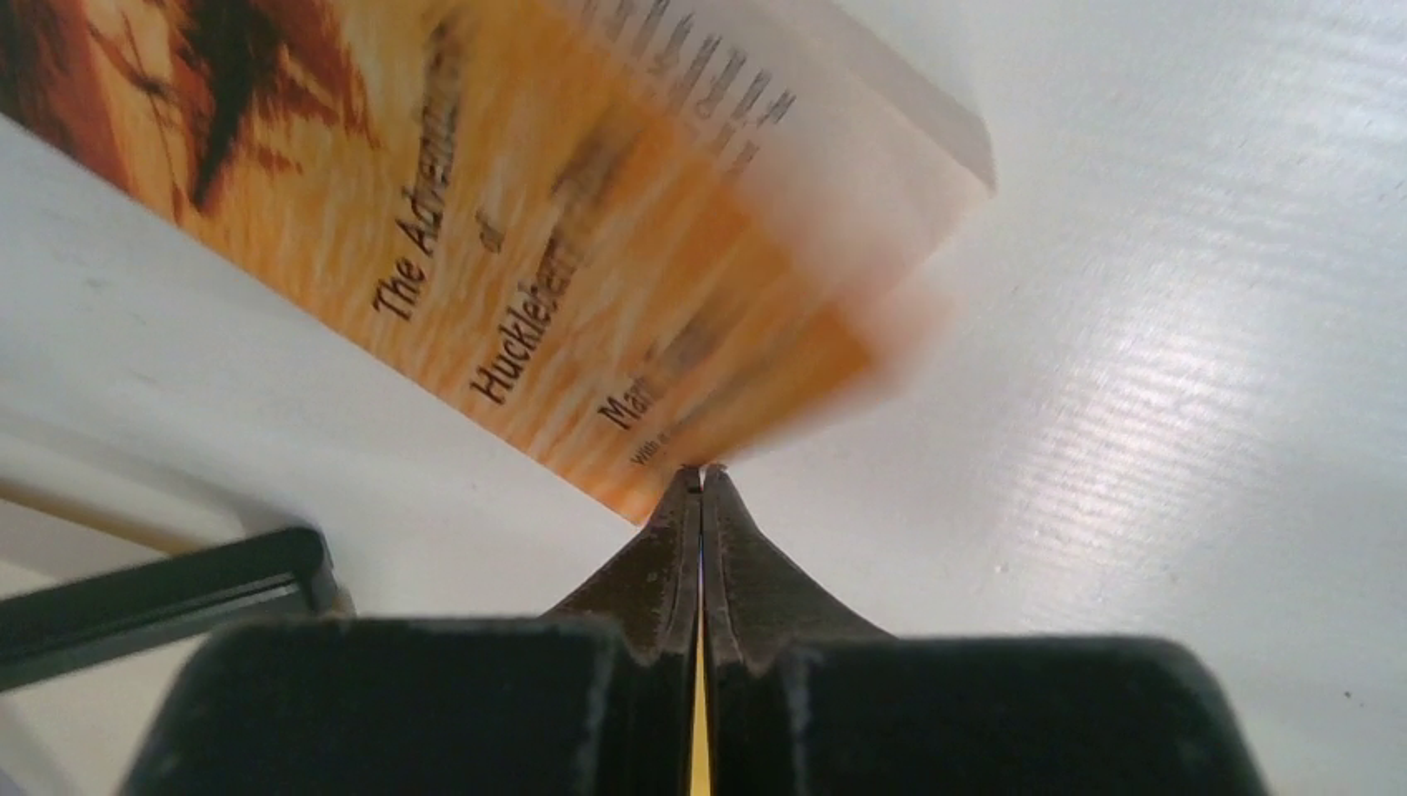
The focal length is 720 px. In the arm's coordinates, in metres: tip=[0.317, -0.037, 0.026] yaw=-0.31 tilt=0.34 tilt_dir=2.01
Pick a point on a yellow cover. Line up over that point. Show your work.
Yellow cover: pixel (407, 150)
Spot straight below the gripper: (720, 428)
Error right in the image ≈ -0.050 m
Error up in the image ≈ 0.065 m
Image right, in the arm's axes = (cos(yaw), sin(yaw)) = (cos(-0.31), sin(-0.31)) = (0.952, -0.305)
Image up, in the arm's axes = (-sin(yaw), cos(yaw)) = (0.305, 0.952)
Move = error right × image right + error up × image up = -0.050 × (0.952, -0.305) + 0.065 × (0.305, 0.952) = (-0.028, 0.077) m
Goal = tip + move = (0.317, -0.037) + (-0.028, 0.077) = (0.289, 0.040) m
Distance to move = √((-0.028)² + 0.077²) = 0.082 m
Lined up to begin with (within 0.02 m)? 0.082 ≥ 0.02, so no
